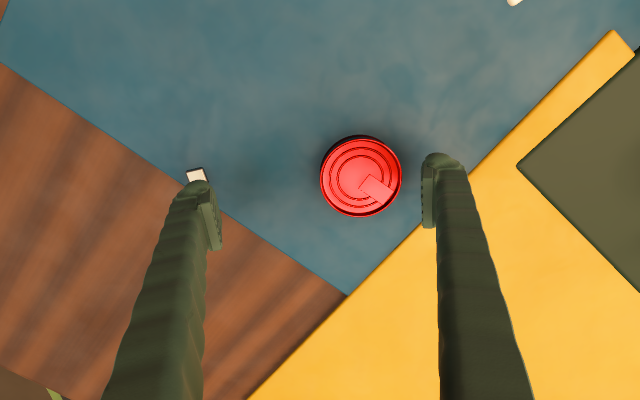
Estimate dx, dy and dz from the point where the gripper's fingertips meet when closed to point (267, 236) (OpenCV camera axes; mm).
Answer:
(-44, 36, 46)

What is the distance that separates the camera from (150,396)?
75 millimetres

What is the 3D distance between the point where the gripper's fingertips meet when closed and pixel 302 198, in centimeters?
3.6

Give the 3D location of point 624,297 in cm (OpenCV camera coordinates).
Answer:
(27.5, 8.8, 29.6)

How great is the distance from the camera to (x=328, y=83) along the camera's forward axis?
23.6 centimetres

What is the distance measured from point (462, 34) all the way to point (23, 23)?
30.0 centimetres

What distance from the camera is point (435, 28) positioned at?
223mm

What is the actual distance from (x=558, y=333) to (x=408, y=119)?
25.5 centimetres

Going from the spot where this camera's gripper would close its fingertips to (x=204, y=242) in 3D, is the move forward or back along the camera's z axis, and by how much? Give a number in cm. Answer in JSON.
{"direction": "back", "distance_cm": 4.5}

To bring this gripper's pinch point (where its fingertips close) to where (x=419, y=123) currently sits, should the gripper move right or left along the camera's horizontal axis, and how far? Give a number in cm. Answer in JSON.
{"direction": "right", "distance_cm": 7.6}

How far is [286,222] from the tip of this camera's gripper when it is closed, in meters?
0.06

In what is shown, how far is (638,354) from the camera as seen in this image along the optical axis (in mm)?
320

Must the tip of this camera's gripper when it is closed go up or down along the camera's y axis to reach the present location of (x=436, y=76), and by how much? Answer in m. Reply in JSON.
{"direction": "up", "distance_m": 0.083}

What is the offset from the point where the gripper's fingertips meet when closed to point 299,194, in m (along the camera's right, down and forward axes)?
(-0.016, 0.000, 0.032)

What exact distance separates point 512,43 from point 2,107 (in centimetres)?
37.5

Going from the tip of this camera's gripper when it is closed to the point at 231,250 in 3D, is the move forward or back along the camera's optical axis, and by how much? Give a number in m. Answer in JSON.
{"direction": "forward", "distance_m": 0.056}

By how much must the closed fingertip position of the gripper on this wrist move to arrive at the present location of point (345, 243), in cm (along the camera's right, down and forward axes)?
(2.3, 4.2, 4.8)

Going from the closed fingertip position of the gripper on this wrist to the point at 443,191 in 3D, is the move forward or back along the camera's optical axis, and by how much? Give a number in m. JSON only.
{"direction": "back", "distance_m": 0.060}

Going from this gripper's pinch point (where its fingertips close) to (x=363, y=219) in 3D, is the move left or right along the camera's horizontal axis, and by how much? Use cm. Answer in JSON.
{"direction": "right", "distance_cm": 3.7}

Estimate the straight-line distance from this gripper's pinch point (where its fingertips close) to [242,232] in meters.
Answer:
0.09
